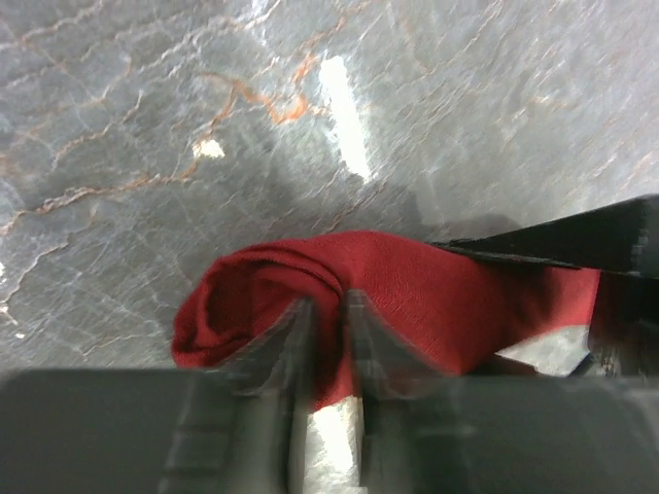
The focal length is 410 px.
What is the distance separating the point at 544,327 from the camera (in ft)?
0.682

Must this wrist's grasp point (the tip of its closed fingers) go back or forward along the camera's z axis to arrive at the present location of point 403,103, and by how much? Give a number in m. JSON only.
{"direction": "forward", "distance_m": 0.036}

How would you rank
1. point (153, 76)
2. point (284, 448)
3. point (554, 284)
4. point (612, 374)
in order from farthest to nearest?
point (554, 284) > point (612, 374) > point (153, 76) > point (284, 448)

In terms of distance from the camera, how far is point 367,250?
0.152 m

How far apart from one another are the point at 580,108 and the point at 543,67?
0.056 m

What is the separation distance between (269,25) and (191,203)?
0.069 metres

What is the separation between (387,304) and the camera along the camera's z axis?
14.9 cm

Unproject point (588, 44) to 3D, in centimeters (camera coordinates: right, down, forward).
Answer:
(16.4, -13.2, 25.9)

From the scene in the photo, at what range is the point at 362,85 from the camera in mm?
171

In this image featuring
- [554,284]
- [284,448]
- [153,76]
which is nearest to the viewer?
[284,448]

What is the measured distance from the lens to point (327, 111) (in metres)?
0.164

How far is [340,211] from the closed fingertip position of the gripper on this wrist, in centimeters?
4.6

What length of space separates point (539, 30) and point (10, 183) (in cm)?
26.0

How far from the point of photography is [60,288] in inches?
4.95

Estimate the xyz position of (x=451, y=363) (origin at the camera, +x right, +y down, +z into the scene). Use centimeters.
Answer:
(4.8, 4.8, 16.8)

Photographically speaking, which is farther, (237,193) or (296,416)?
(237,193)

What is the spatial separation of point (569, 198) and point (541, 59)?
0.106m

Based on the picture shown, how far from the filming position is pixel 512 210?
0.253 m

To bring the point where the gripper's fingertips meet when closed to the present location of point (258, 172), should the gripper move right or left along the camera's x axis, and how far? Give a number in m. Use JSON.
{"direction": "left", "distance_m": 0.027}

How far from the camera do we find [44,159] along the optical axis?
0.116 m

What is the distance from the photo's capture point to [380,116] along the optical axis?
0.179 m

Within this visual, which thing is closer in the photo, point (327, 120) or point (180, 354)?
point (180, 354)

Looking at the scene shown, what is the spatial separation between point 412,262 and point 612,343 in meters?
0.083

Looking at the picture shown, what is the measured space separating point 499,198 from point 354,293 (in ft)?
0.493

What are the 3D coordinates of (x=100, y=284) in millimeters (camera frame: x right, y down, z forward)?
(-77, 12, 132)

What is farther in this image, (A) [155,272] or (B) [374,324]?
(A) [155,272]

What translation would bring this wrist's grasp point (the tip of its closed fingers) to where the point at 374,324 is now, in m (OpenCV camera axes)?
(0.012, 0.001, -0.044)
